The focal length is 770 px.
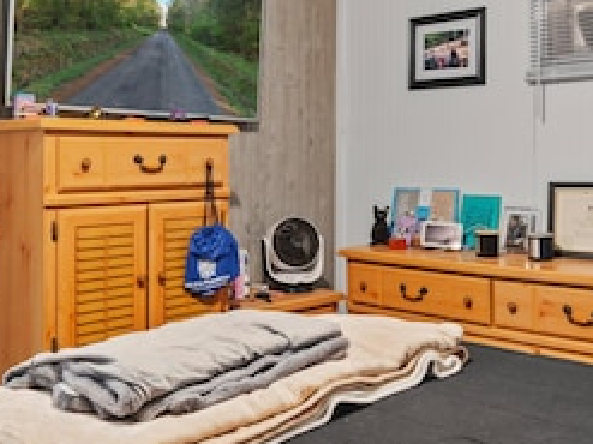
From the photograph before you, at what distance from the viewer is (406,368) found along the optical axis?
1658mm

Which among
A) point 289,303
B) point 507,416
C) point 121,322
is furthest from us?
point 289,303

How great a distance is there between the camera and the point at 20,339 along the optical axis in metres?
2.87

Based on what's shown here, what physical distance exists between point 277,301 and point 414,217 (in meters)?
0.90

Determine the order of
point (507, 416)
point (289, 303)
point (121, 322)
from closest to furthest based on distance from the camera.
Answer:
point (507, 416) → point (121, 322) → point (289, 303)

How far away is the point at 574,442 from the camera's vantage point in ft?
4.35

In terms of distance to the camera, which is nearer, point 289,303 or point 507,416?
point 507,416

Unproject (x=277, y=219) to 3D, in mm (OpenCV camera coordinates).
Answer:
(-104, -24, 4197)

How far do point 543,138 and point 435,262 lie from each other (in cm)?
79

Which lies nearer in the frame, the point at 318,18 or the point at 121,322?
the point at 121,322

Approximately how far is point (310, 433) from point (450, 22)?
3026 mm

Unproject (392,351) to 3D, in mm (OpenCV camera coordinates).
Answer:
(202, 268, 1667)

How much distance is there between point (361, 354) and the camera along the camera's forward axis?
165 cm

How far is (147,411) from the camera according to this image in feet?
4.23

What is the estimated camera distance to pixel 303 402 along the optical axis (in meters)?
1.39

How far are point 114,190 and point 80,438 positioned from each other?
1.90 metres

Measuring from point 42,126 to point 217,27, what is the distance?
4.27ft

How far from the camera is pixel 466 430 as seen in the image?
1374 mm

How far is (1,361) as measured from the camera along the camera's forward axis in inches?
118

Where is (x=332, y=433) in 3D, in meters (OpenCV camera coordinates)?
(0.06, 0.35, 1.35)

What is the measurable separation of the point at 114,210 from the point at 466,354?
1591 millimetres

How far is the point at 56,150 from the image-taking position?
2752 millimetres

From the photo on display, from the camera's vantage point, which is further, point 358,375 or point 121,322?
point 121,322
